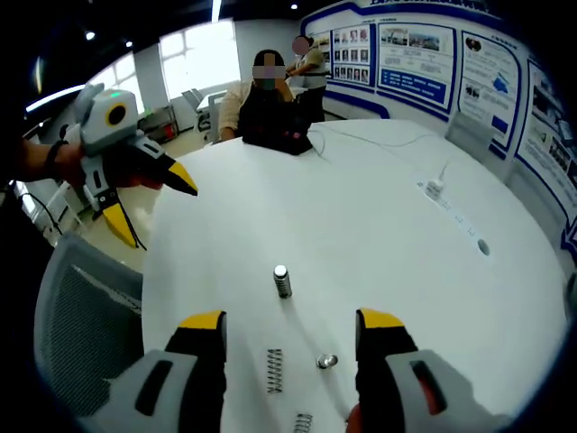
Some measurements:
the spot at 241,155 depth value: 49.6 cm
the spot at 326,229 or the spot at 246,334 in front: the spot at 246,334
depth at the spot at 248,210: 33.1 cm
